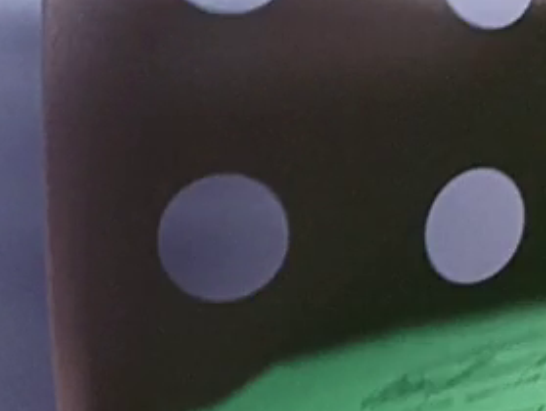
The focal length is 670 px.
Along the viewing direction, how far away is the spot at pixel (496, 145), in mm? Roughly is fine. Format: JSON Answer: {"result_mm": 118}
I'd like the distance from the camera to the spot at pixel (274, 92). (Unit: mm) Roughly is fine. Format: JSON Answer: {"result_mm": 104}
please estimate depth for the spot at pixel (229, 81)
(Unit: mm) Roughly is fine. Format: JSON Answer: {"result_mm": 102}
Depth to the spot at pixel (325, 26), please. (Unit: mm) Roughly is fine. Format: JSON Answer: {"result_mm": 104}
